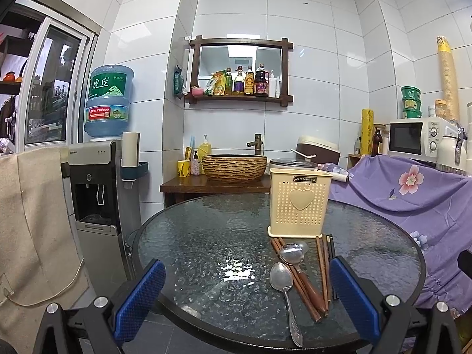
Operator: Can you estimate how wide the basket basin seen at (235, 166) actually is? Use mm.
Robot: I'd say 148mm.
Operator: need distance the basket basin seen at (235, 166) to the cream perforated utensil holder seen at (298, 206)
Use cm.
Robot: Just about 65.6cm.
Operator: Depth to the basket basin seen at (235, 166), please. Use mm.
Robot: That's 1063mm.
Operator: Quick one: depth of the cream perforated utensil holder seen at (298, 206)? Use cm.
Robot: 46.2cm, roughly.
